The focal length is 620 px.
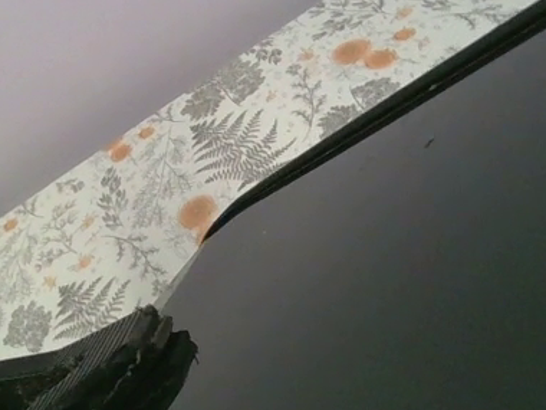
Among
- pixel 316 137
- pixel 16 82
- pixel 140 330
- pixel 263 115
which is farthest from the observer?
pixel 16 82

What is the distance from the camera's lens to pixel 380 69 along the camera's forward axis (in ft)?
2.065

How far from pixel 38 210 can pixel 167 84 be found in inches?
9.39

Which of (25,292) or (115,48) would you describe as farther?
(115,48)

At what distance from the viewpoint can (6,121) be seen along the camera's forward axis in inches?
29.18

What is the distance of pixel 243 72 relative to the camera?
0.727m

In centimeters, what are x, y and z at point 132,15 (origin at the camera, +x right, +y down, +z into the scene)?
(-17.1, -23.3, 73.1)

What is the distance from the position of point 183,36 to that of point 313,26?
16.7cm

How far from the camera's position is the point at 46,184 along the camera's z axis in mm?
818

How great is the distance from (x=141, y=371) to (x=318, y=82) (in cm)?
57.7

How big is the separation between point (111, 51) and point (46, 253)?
26.8cm

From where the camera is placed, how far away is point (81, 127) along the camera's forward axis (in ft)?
2.590

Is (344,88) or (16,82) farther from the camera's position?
(16,82)

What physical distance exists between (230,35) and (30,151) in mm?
306

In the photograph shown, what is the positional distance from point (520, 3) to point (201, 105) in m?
0.336

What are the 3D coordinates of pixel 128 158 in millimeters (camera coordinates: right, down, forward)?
(-170, -54, 708)

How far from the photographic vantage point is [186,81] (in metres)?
0.813

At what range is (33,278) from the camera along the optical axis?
25.02 inches

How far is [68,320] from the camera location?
22.57 inches

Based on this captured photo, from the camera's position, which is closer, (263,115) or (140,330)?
(140,330)

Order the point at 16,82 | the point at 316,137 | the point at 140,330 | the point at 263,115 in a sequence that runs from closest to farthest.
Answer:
1. the point at 140,330
2. the point at 316,137
3. the point at 263,115
4. the point at 16,82

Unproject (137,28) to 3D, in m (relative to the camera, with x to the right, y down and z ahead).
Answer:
(-0.168, -0.220, 0.743)

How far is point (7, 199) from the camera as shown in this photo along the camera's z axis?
80.5cm
